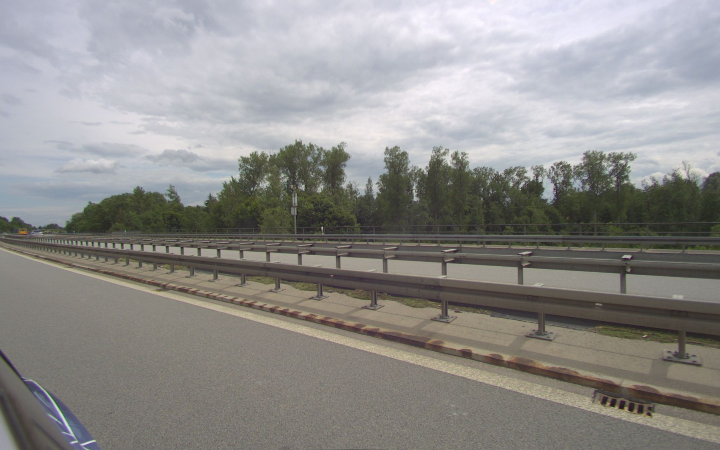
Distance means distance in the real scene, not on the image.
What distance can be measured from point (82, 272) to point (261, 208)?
60.2 meters

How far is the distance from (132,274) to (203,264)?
162 inches

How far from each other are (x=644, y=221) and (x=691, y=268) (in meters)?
13.7

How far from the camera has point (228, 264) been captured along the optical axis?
27.8 feet

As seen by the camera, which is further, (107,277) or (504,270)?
(107,277)

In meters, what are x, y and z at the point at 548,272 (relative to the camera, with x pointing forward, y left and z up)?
(8.63, -4.48, -1.09)

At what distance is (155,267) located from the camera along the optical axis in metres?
12.5

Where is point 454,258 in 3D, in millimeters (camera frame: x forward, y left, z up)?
(6953, -1863, -619)

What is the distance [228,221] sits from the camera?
74062 mm

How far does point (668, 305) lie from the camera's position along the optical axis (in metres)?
3.62

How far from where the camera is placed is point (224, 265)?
866cm

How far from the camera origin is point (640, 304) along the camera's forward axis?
144 inches

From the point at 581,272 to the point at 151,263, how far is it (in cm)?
1348

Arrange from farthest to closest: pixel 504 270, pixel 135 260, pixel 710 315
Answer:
pixel 135 260 > pixel 504 270 > pixel 710 315

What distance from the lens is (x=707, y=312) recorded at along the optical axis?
339 cm

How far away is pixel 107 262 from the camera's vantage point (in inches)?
609

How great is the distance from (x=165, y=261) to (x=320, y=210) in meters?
63.8

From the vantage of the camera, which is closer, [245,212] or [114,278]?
[114,278]

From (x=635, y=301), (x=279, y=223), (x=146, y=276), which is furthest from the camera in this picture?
(x=279, y=223)

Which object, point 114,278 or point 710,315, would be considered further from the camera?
point 114,278

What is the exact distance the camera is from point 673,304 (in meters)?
3.59

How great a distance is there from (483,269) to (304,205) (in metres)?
64.3

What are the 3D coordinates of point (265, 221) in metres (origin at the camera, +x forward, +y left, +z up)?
(71.54, 16.95, 0.42)
